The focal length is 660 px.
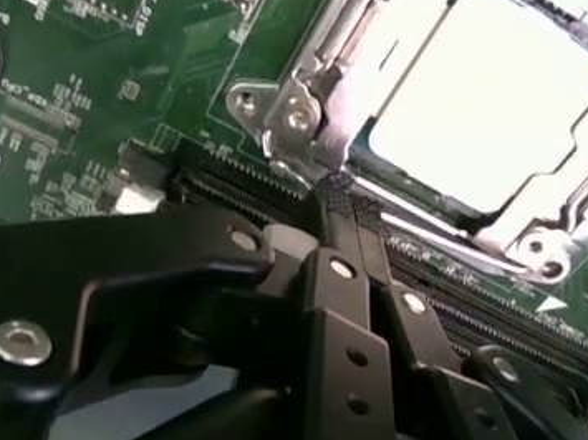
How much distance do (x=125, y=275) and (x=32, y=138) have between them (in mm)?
92

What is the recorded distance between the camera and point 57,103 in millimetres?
162

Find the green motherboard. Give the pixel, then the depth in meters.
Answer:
(141, 23), 0.152 meters

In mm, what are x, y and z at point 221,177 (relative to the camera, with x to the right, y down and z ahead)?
(-18, -10, 167)

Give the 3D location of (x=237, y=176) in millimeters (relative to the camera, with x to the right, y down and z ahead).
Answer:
(-14, -11, 168)

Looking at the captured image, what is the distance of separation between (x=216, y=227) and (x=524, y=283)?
0.106 m

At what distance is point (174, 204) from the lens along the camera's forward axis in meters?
0.162

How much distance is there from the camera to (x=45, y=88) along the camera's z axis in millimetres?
160

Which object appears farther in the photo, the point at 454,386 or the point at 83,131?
the point at 83,131

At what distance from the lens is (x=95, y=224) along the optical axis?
3.81 inches

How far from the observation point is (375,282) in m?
0.126

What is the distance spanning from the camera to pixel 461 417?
0.089m

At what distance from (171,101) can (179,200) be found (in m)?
0.024

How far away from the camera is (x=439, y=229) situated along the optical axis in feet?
0.561

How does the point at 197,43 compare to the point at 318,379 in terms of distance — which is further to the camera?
the point at 197,43

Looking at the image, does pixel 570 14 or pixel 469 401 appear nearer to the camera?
pixel 469 401

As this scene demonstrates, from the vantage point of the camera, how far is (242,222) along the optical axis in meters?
0.117

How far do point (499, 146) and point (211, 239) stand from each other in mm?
80

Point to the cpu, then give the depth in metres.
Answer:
[496, 98], 0.149 metres
